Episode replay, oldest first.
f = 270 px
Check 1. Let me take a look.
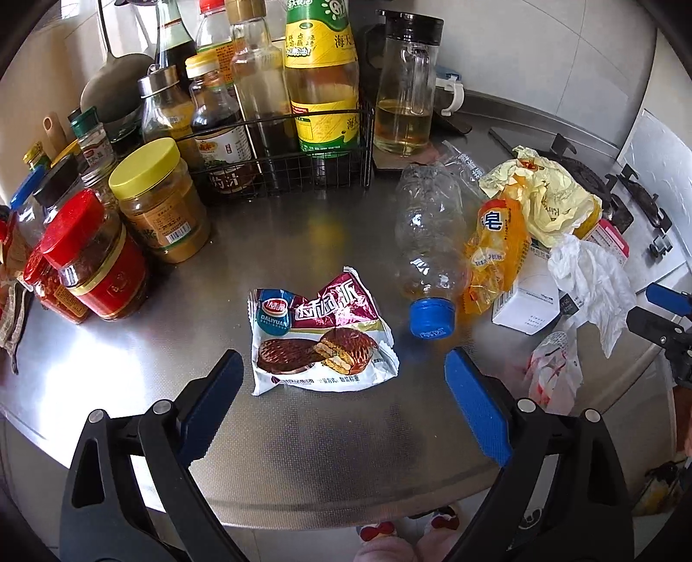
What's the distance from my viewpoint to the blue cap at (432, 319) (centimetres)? 15.8 cm
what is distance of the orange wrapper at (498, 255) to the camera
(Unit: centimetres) 15.1 cm
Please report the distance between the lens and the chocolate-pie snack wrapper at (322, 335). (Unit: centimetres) 18.3 cm
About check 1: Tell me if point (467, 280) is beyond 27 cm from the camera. nope
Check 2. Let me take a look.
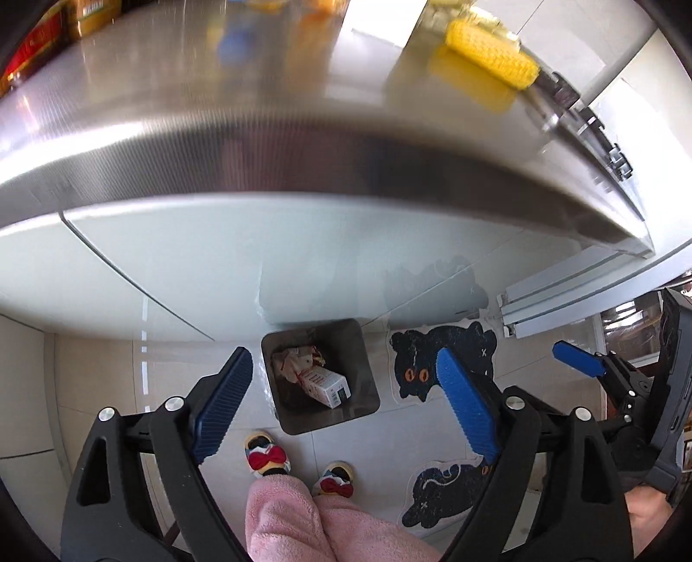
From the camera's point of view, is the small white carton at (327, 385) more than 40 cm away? yep
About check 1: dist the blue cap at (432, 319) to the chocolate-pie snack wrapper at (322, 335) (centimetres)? 7.6 cm
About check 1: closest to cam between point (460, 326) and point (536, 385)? point (536, 385)
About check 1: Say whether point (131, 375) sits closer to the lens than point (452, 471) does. nope
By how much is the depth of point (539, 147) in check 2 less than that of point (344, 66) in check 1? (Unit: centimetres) 5.3 cm
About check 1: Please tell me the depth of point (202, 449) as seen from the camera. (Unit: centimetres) 6.4 cm
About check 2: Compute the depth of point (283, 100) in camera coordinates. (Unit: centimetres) 6.8 cm
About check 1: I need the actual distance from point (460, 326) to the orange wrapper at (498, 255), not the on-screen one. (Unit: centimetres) 7.2 cm
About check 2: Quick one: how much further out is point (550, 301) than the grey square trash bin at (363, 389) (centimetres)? 31.0 cm
